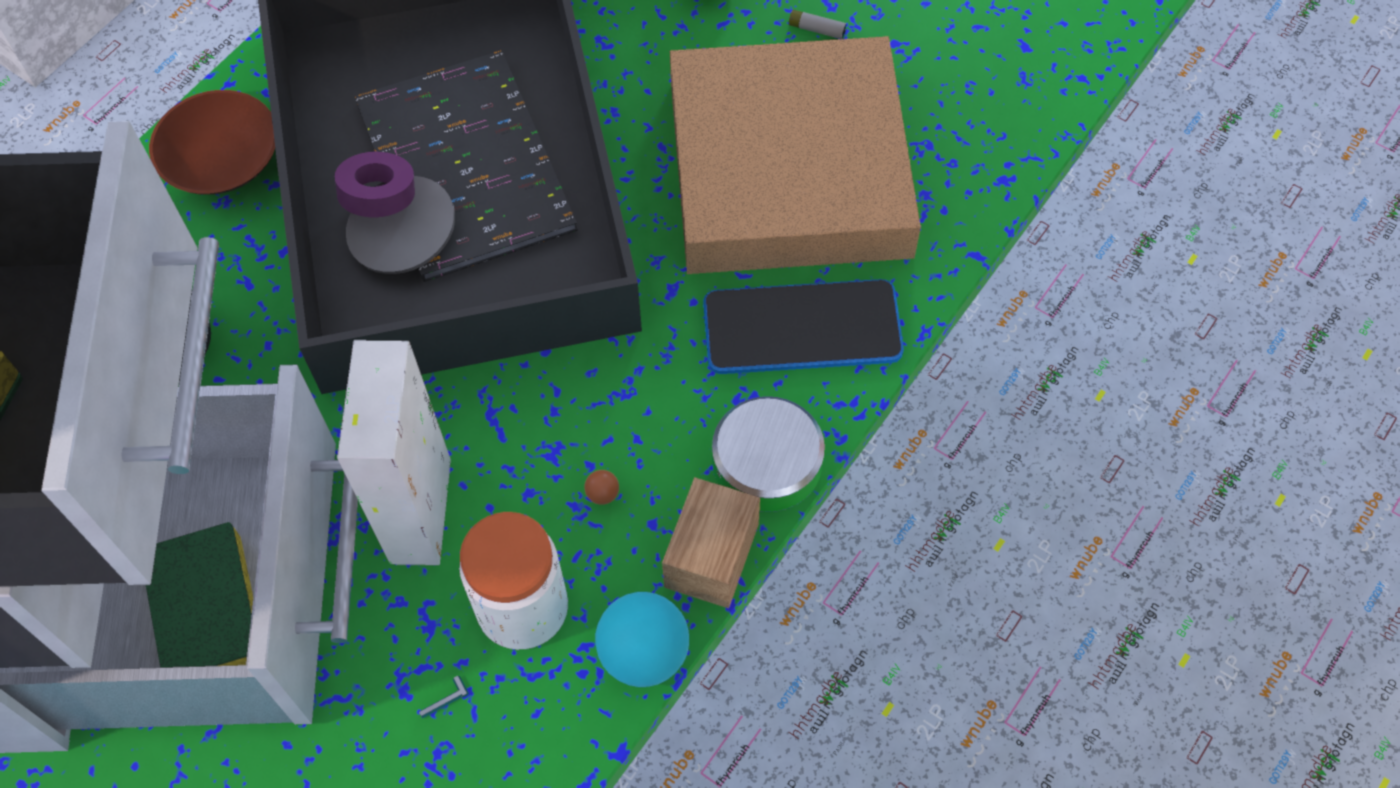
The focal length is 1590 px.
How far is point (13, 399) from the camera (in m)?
0.933
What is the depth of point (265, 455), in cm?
122.3
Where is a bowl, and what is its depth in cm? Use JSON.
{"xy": [213, 142], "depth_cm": 137.2}
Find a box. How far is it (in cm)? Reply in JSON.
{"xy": [395, 452], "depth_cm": 103.0}
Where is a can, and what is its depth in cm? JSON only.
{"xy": [769, 451], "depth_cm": 119.6}
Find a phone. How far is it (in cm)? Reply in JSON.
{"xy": [802, 326], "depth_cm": 127.7}
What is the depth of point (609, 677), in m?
1.152
